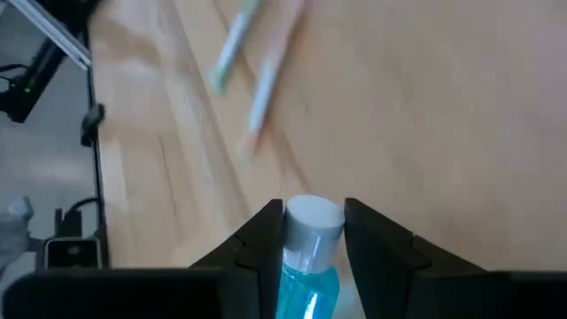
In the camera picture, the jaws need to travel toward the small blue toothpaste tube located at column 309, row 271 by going down.
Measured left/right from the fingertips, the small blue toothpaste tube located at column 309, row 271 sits 0.2cm left.
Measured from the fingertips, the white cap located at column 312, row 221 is 1.3cm away.
